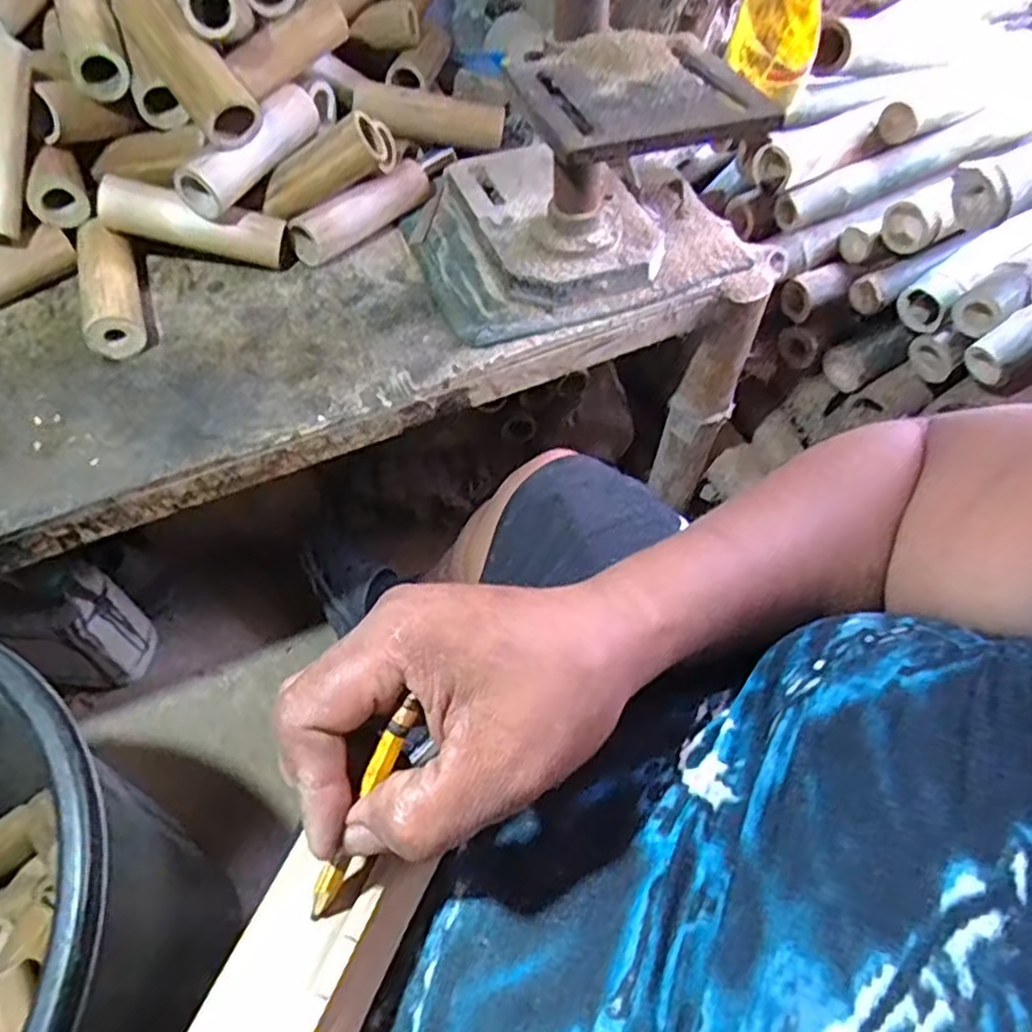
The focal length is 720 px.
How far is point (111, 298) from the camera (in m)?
0.714
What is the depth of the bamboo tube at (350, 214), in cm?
82.3
